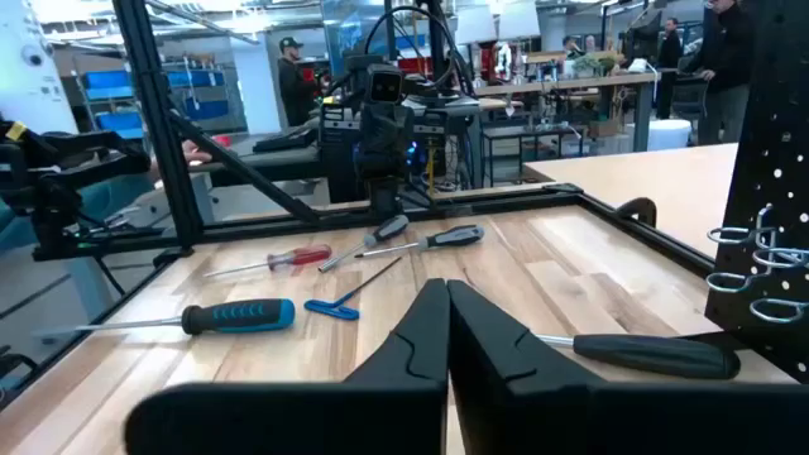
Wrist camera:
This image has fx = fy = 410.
Operator: Give the horizontal offset in the image from the fingertips to the black-handled screwdriver at [666, 355]. Report lengths in inches. A rough figure will do. Count left as positive.
Robot: -8
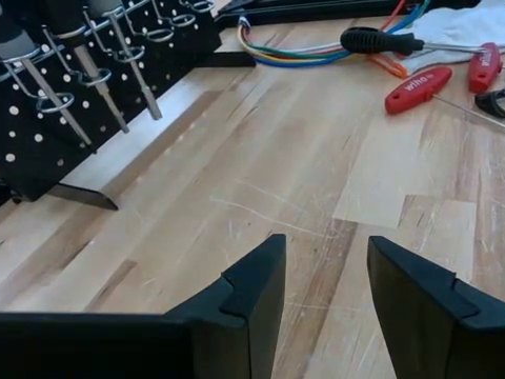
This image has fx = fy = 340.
Operator: Give the horizontal offset in the image from the fingertips to the black-handled screwdriver at [63, 24]. Report lengths in inches. A rough figure will do. Positive means left.
Robot: 7
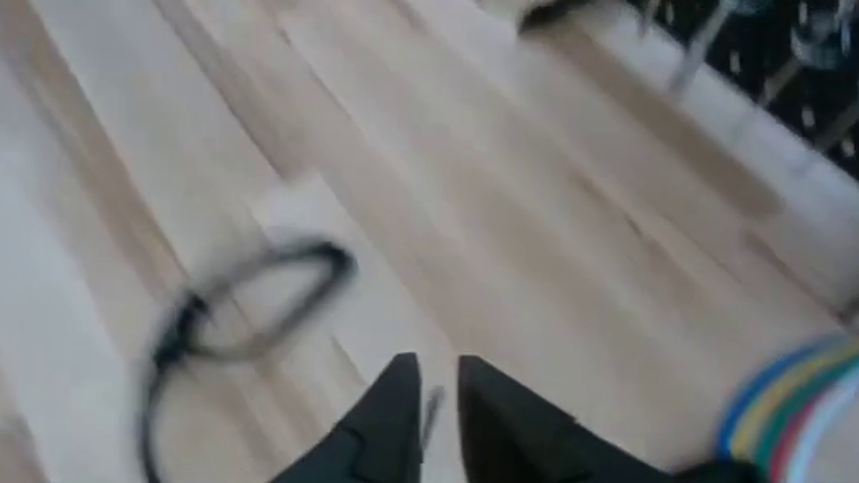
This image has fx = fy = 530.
Operator: Give the horizontal offset in the image from the fingertips to the peg board at [748, 53]. Report lengths in inches. A rough figure will do. Count left as positive.
Robot: -7
